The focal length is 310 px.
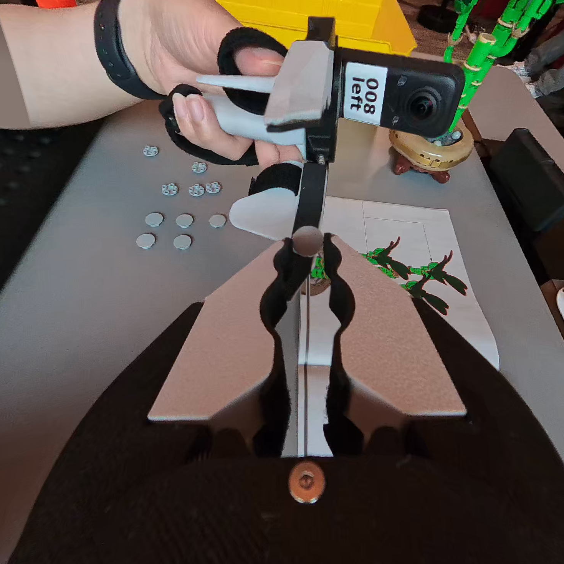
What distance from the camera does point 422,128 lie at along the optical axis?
20.7cm

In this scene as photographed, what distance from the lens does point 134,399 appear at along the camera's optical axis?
7.2cm

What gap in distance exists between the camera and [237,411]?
0.226 feet

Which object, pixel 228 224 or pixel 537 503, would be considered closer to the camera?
pixel 537 503

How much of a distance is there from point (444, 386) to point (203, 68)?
0.721 feet

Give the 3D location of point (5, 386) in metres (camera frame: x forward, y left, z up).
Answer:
(0.237, 0.188, -0.071)

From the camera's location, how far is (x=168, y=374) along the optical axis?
3.02 inches

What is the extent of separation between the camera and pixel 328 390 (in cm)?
23.7

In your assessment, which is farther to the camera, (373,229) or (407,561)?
(373,229)

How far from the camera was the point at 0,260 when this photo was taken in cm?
27.2

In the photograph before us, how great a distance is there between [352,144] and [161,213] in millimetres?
262

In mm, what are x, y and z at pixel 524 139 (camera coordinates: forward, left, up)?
(348, -302, 179)

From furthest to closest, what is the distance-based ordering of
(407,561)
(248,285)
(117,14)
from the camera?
(117,14), (248,285), (407,561)

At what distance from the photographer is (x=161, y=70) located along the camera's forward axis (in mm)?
221

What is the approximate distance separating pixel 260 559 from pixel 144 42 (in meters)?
0.29

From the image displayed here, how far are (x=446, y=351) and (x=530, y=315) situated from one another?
29.8 cm

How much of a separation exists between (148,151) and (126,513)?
0.39 metres

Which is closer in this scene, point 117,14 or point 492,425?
point 492,425

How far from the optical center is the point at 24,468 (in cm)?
21.5

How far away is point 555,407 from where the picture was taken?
0.807 ft

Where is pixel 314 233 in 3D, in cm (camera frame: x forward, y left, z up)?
(14.9, -1.6, 2.4)

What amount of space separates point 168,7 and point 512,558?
0.897ft

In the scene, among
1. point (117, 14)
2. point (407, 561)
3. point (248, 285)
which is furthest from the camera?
point (117, 14)
